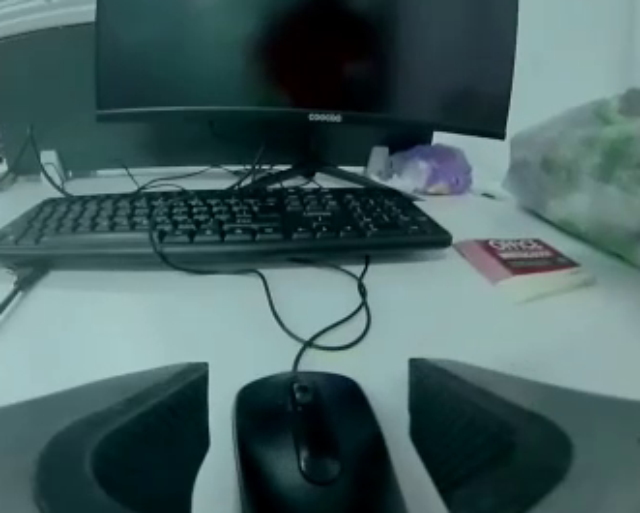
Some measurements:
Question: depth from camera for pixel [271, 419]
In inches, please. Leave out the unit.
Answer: 4

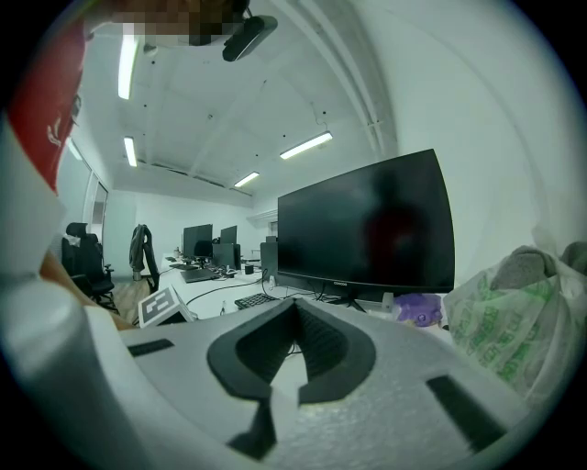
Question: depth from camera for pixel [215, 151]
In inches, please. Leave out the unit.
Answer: 126

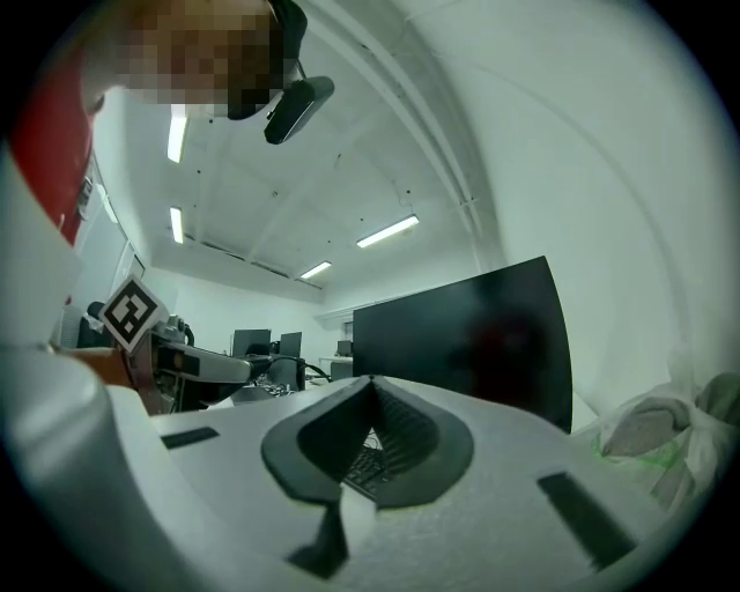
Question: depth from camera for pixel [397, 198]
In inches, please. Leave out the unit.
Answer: 110

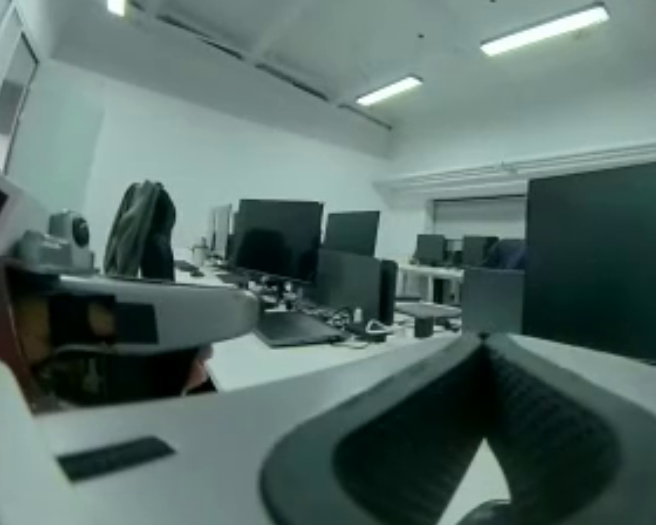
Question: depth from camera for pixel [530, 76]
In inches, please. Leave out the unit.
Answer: 133

